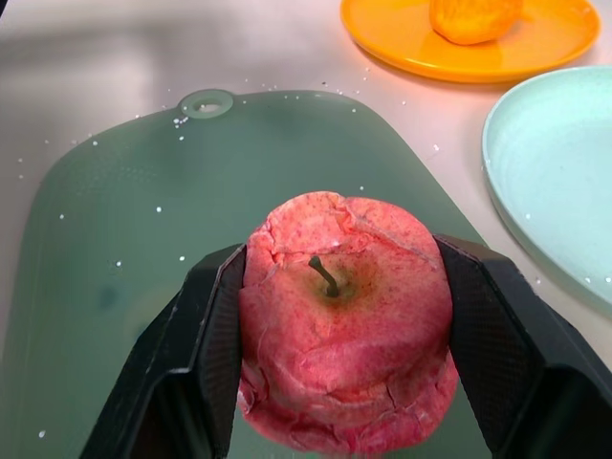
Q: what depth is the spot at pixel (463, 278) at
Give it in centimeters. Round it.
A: 8 centimeters
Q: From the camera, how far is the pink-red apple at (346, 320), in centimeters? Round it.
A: 8 centimeters
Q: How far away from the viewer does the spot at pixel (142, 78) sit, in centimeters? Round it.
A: 28 centimeters
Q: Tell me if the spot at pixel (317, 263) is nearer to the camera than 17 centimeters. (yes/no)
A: yes
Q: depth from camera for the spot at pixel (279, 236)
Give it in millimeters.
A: 95 millimeters
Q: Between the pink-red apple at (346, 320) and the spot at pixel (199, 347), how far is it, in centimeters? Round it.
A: 3 centimeters
